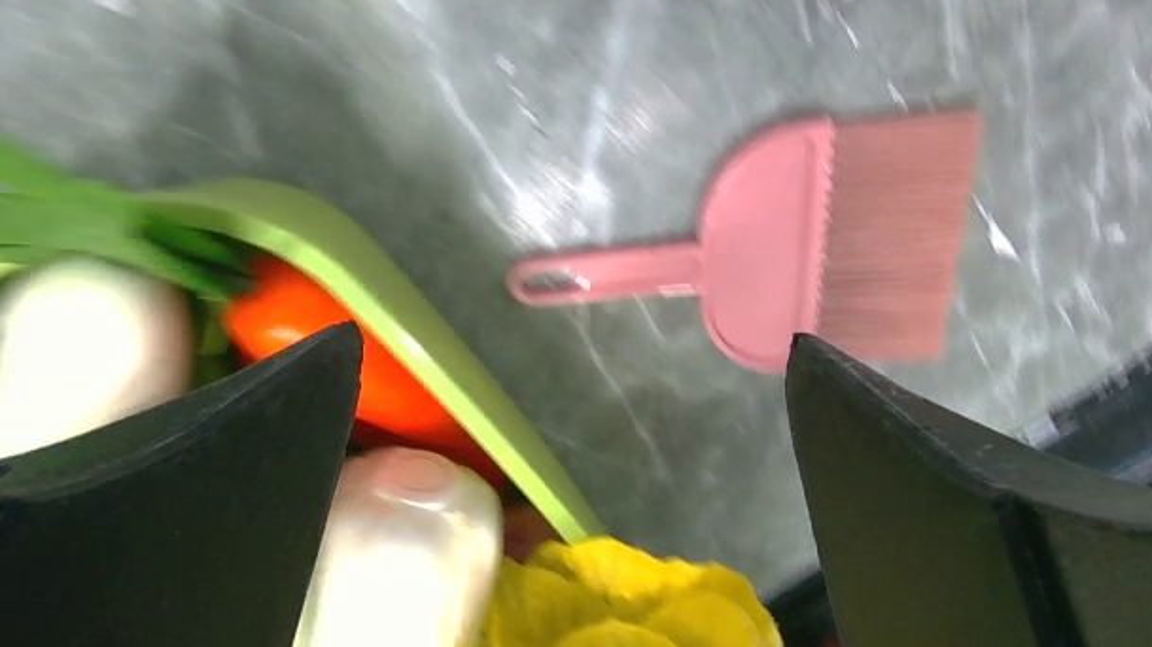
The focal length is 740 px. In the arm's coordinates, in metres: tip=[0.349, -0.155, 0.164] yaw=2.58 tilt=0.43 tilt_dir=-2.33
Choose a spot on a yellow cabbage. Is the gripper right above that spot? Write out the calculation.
Yellow cabbage: pixel (625, 640)
Going straight down, the gripper lands at: (555, 130)
Error right in the image ≈ 0.019 m
Error up in the image ≈ -0.162 m
Image right, in the arm's axes = (cos(yaw), sin(yaw)) = (cos(2.58), sin(2.58)) = (-0.846, 0.533)
Image up, in the arm's axes = (-sin(yaw), cos(yaw)) = (-0.533, -0.846)
Move = error right · image right + error up · image up = 0.019 · (-0.846, 0.533) + (-0.162) · (-0.533, -0.846) = (0.070, 0.147) m
New position = tip + move = (0.349, -0.155) + (0.070, 0.147) = (0.419, -0.008) m
Length of the move = √(0.070² + 0.147²) = 0.163 m
Lined up (within 0.02 m)? 0.163 ≥ 0.02, so no
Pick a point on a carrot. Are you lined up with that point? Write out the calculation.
Carrot: pixel (401, 390)
Going straight down, the gripper lands at: (555, 130)
Error right in the image ≈ -0.055 m
Error up in the image ≈ -0.072 m
Image right, in the arm's axes = (cos(yaw), sin(yaw)) = (cos(2.58), sin(2.58)) = (-0.846, 0.533)
Image up, in the arm's axes = (-sin(yaw), cos(yaw)) = (-0.533, -0.846)
Move = error right · image right + error up · image up = -0.055 · (-0.846, 0.533) + (-0.072) · (-0.533, -0.846) = (0.085, 0.032) m
New position = tip + move = (0.349, -0.155) + (0.085, 0.032) = (0.434, -0.123) m
Length of the move = √(0.085² + 0.032²) = 0.091 m
Lined up (within 0.02 m)? 0.091 ≥ 0.02, so no
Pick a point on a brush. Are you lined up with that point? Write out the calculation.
Brush: pixel (833, 244)
Going straight down, the gripper lands at: (555, 130)
Error right in the image ≈ 0.118 m
Error up in the image ≈ -0.053 m
Image right, in the arm's axes = (cos(yaw), sin(yaw)) = (cos(2.58), sin(2.58)) = (-0.846, 0.533)
Image up, in the arm's axes = (-sin(yaw), cos(yaw)) = (-0.533, -0.846)
Move = error right · image right + error up · image up = 0.118 · (-0.846, 0.533) + (-0.053) · (-0.533, -0.846) = (-0.072, 0.108) m
New position = tip + move = (0.349, -0.155) + (-0.072, 0.108) = (0.277, -0.047) m
Length of the move = √((-0.072)² + 0.108²) = 0.130 m
Lined up (within 0.02 m)? 0.130 ≥ 0.02, so no
